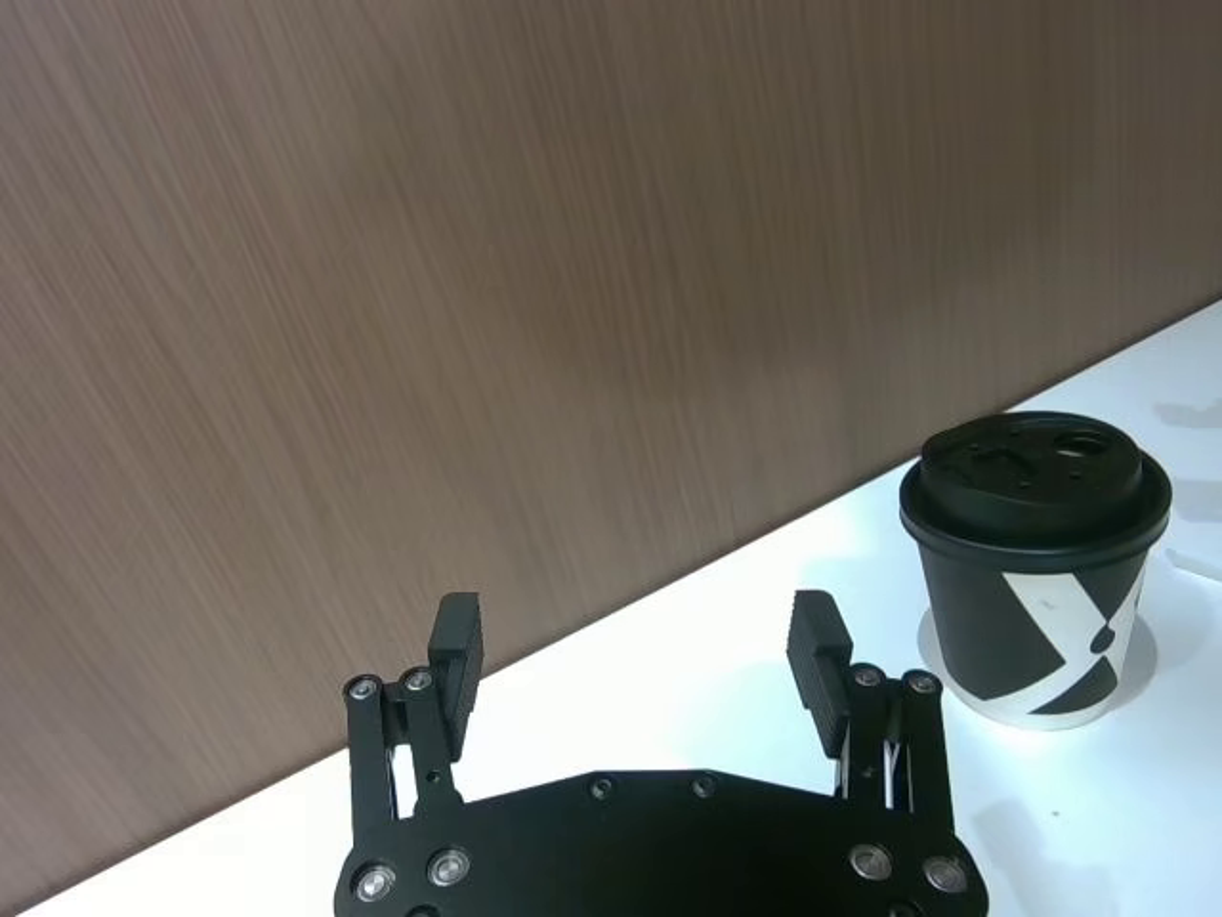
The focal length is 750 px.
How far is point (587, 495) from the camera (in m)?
0.416
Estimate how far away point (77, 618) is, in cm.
32.7
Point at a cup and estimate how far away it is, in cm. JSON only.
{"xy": [1033, 511], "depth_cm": 25.0}
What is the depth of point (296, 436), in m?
0.343
